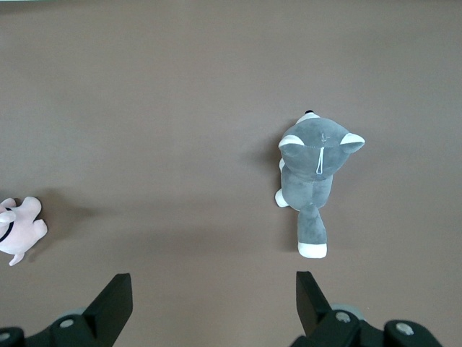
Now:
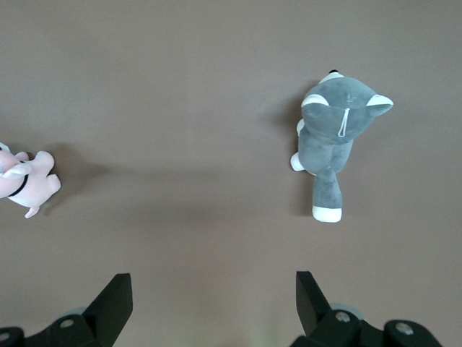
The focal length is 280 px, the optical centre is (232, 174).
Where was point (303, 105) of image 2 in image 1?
[280, 146]
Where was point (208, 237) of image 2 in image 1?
[197, 277]
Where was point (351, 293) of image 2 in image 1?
hidden
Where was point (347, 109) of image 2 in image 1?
[322, 148]
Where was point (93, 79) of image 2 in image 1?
[81, 125]
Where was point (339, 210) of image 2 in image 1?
[324, 245]
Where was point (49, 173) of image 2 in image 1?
[35, 219]
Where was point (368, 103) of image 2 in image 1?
[341, 142]
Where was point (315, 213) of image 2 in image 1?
[300, 249]
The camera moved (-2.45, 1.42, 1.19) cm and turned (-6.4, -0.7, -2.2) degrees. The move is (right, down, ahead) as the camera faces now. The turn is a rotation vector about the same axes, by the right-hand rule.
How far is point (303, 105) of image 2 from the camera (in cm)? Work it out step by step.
Match in image 1: (280, 146)
Lens distortion: small
Without the rotation = (280, 146) rotated by (6.4, 0.7, 2.2) degrees = (286, 116)
Disparity in x = 286 - 303 = -17 px
Pixels from centre = 286 - 232 = 54 px
Depth = (focal length × move right - pixels from centre × move ahead) / disparity = (280 × (-2.45) - 54 × 1.19) / (-17) = (-686 - 64.26) / (-17) = -750.26 / (-17) = 44.1 cm
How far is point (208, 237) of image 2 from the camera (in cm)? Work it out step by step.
Match in image 1: (197, 277)
Lens distortion: small
Without the rotation = (197, 277) rotated by (6.4, 0.7, 2.2) degrees = (198, 241)
Disparity in x = 198 - 208 = -10 px
Pixels from centre = 198 - 232 = -34 px
Depth = (focal length × move right - pixels from centre × move ahead) / disparity = (280 × (-2.45) - (-34) × 1.19) / (-10) = (-686 - (-40.46)) / (-10) = -645.54 / (-10) = 64.6 cm
